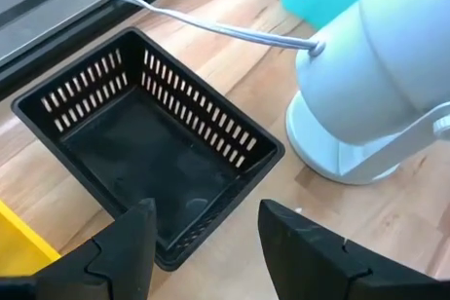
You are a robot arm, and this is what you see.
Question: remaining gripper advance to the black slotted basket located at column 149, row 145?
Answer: 6.2in along the approach axis.

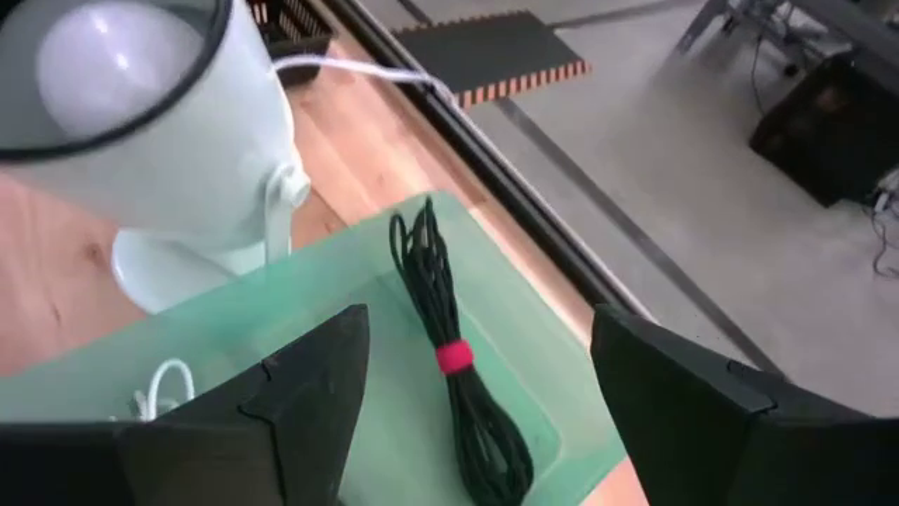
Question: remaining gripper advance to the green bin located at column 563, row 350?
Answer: 7.5in along the approach axis.

